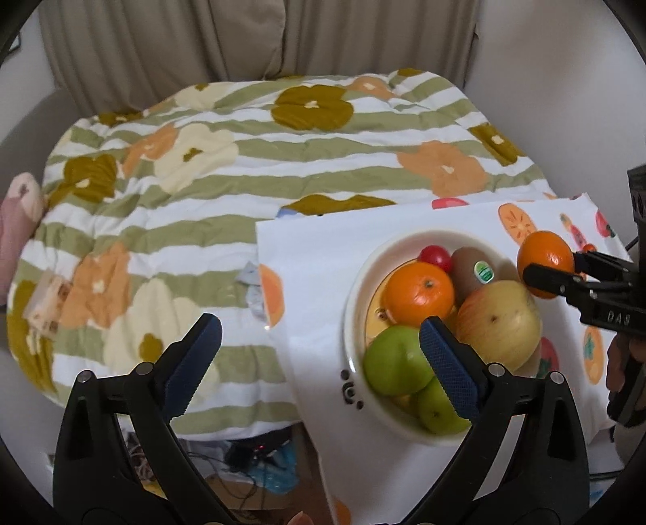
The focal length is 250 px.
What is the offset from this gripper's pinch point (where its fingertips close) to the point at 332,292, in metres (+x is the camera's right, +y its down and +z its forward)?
(0.011, 0.005, 0.090)

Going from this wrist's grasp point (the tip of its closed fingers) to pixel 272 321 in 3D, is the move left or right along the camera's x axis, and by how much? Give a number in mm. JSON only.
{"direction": "left", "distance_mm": 40}

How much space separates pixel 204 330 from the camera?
0.090 m

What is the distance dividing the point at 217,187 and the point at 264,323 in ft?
1.124

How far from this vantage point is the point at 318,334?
198 millimetres

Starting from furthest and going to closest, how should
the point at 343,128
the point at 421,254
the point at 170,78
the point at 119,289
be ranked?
the point at 170,78 > the point at 343,128 > the point at 119,289 > the point at 421,254

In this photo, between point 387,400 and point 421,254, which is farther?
point 421,254

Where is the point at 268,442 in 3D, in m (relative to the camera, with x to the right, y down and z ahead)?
(-0.127, 0.474, 0.456)

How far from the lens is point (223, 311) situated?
40.5 cm

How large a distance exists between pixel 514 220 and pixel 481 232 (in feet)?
0.271

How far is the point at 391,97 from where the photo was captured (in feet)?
2.741

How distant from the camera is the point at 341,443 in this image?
147 mm

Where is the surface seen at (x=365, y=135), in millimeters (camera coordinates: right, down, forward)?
(129, -321, 657)

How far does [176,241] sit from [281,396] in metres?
0.384

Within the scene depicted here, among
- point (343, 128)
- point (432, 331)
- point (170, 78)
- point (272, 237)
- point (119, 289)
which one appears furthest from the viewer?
point (170, 78)

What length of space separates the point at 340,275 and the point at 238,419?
1.314 feet

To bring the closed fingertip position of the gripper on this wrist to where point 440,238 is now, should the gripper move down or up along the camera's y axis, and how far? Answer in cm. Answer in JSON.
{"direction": "up", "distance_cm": 4.4}

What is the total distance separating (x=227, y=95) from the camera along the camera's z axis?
0.771 metres

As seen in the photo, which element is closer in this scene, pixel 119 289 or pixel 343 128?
pixel 119 289

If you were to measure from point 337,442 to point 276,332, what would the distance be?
4.11 inches

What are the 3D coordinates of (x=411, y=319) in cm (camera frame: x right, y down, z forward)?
(6.6, 5.3, 16.9)

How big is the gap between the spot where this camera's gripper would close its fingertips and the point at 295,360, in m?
0.079

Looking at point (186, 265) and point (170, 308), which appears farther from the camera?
point (186, 265)

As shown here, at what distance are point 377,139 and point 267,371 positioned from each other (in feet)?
2.088

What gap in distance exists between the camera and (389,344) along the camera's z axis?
14.7 cm

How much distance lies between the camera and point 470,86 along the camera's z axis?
0.983 m

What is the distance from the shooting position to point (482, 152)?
2.096 ft
